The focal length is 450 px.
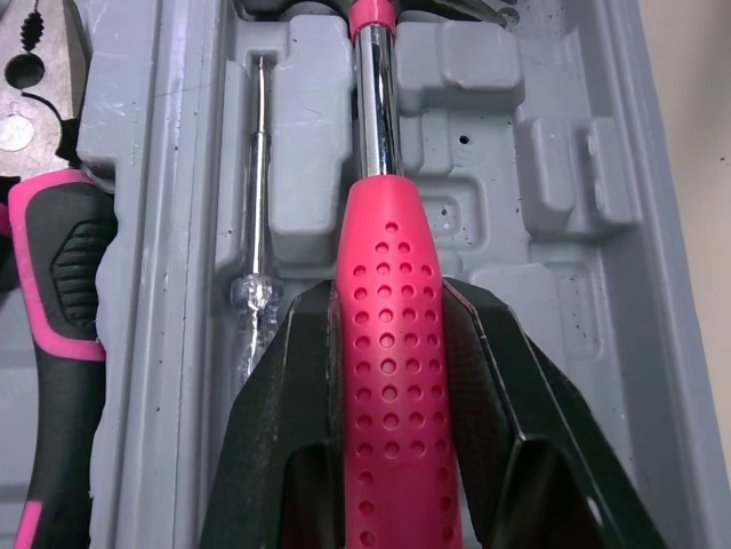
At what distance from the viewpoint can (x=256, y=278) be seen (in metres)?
0.101

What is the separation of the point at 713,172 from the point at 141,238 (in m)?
0.164

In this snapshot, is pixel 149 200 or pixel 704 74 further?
pixel 704 74

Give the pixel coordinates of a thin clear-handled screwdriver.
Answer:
[256,229]

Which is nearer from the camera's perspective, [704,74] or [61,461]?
[61,461]

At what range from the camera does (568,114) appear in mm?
124

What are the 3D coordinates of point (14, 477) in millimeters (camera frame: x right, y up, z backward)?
(-82, -47, -102)

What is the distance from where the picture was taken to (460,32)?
115 millimetres

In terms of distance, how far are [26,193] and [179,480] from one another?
0.229 ft

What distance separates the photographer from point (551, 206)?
11.2 centimetres

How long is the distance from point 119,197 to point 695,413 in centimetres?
13.4

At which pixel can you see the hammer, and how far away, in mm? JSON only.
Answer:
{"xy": [386, 343], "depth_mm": 83}

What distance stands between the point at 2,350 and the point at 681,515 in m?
0.159

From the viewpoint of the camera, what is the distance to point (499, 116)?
12.4 cm

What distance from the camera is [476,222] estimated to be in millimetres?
122

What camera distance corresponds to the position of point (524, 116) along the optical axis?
12.2 cm

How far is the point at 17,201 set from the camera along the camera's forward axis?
96 millimetres

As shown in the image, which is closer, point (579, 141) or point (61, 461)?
point (61, 461)

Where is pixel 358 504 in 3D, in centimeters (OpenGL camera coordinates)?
(-0.1, -3.9, -7.6)
